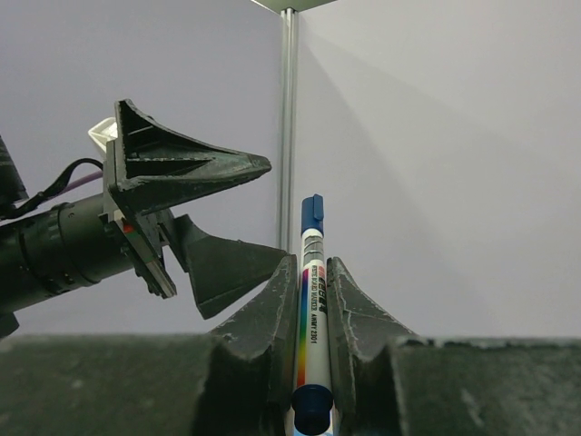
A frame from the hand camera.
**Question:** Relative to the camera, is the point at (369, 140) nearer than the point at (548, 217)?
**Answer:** no

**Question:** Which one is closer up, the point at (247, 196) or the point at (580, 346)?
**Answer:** the point at (580, 346)

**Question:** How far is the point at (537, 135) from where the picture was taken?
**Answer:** 24.0 inches

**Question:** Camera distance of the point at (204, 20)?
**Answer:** 31.6 inches

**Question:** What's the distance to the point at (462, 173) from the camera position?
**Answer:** 27.3 inches

